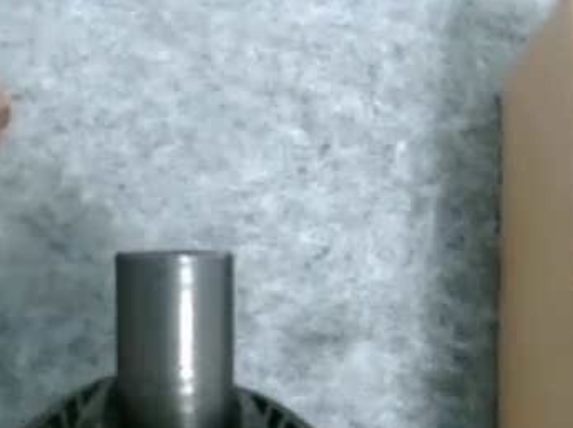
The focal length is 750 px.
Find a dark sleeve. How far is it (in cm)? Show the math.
Position in the image: (173, 365)
Edges: (116, 370), (232, 368)
Size in pixels = sqrt((232 - 116)**2 + (370 - 368)**2) = 116 px
True size ~ 1.8 cm
Depth = focal length * true size / size in pixels = 750 * 1.8 / 116 = 11.6 cm
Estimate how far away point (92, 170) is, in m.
0.180
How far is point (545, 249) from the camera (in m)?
0.165
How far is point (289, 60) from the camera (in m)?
0.203
